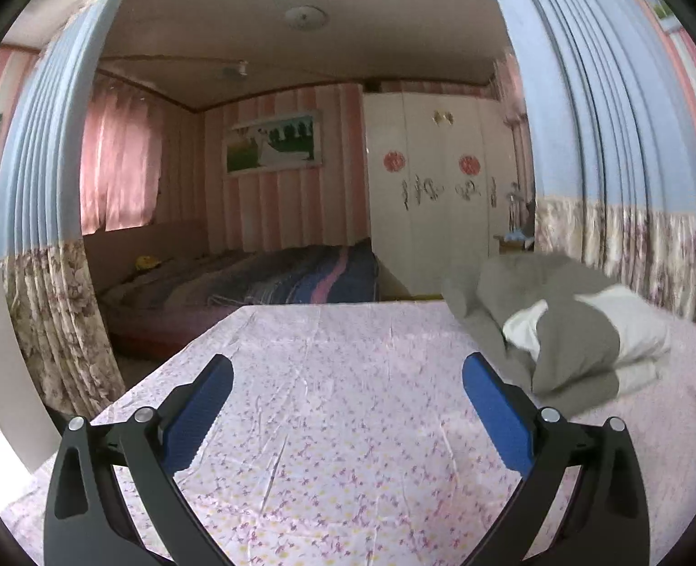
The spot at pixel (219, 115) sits 3.00 m from the camera.
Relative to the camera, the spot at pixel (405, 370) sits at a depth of 0.34 m.
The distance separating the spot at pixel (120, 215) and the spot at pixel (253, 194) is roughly 1.68 m.
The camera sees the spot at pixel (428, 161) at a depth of 2.46 m.
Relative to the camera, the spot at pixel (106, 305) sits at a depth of 1.52 m.
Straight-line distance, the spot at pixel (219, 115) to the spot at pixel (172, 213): 1.49 m.
